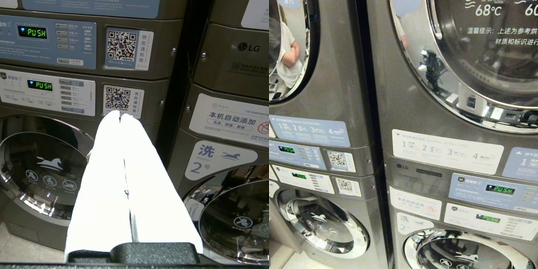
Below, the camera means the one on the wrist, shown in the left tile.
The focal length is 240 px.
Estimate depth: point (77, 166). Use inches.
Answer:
31.3 in
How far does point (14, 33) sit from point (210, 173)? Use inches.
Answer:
24.3 in
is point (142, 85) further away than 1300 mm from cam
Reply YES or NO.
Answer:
NO
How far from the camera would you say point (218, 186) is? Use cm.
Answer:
75.4 cm
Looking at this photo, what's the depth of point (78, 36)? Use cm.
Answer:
52.7 cm
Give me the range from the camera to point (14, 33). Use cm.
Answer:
53.3 cm
